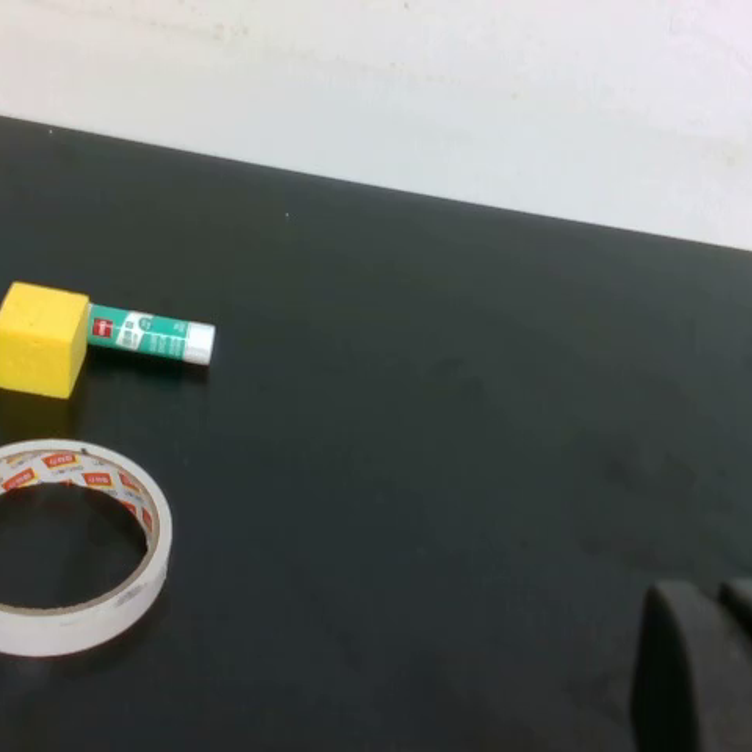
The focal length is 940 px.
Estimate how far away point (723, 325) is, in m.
0.637
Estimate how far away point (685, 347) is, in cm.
60.7
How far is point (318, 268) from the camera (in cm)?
59.0
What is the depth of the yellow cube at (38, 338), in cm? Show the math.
Real size ≈ 5.0 cm
Edge pixels: (28, 391), (48, 288)
Size in the image = √((48 - 28)² + (391 - 288)²) = 105 px
Depth = focal length · real size / size in the image = 940 · 5.0 / 105 = 44.8 cm
